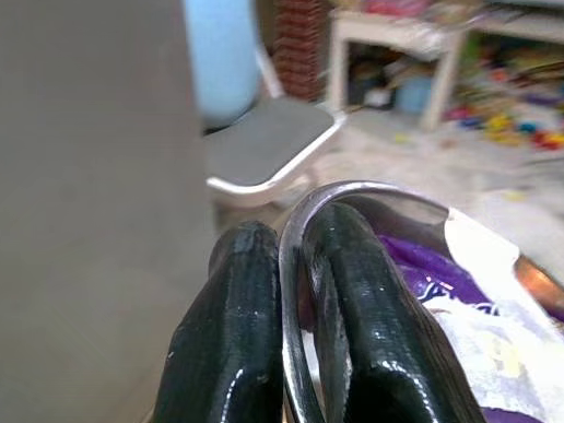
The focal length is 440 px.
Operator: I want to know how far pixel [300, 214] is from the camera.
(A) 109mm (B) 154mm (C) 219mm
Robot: A
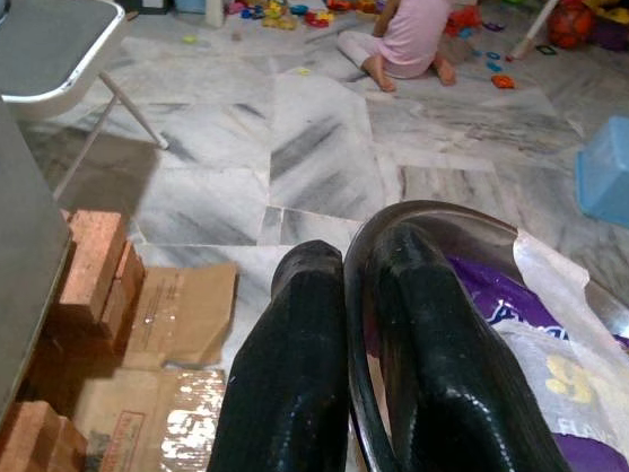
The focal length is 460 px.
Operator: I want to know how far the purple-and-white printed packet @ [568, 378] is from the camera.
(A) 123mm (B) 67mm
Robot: A
